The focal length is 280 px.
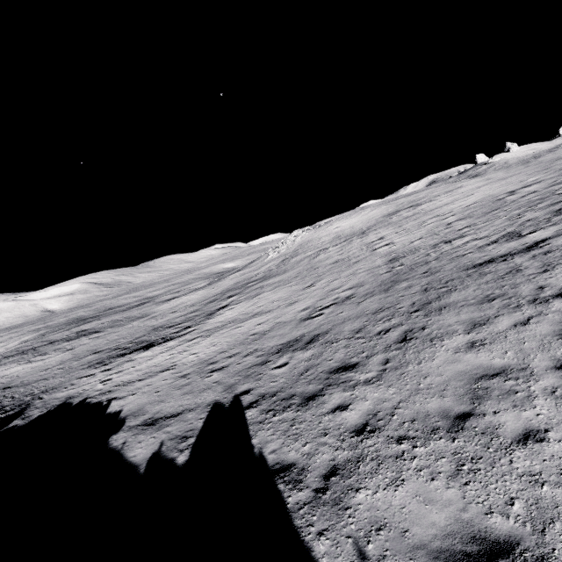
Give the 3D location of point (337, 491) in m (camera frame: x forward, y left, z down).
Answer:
(5.72, -1.15, 4.28)

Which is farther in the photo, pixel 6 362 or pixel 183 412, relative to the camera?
pixel 6 362

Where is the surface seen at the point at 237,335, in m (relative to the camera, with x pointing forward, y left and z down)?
(17.61, 2.72, 3.38)

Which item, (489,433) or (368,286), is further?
(368,286)

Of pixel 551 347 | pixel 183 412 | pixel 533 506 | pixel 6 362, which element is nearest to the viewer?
pixel 533 506

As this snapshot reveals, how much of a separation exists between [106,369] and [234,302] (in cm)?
1141

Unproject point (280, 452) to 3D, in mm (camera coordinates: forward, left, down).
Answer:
(7219, 11, 4410)

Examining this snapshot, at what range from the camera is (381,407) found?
746 centimetres

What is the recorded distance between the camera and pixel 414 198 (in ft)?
133

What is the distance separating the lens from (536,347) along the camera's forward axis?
23.9ft

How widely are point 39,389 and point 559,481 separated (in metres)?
27.3

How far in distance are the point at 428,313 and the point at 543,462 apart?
6.46 m

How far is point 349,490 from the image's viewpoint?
565 cm

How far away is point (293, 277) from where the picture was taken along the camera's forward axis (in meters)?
26.3

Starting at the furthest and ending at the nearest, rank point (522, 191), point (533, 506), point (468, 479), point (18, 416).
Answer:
point (522, 191) → point (18, 416) → point (468, 479) → point (533, 506)

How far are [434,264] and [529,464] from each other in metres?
11.9

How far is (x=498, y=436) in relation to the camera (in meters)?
5.54

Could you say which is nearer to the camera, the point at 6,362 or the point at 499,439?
the point at 499,439

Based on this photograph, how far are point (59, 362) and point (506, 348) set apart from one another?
34415 mm

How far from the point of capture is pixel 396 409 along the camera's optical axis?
23.6ft

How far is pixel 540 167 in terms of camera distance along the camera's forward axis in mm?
28578

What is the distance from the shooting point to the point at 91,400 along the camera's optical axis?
15141 mm

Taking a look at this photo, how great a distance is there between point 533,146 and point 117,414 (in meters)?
99.0
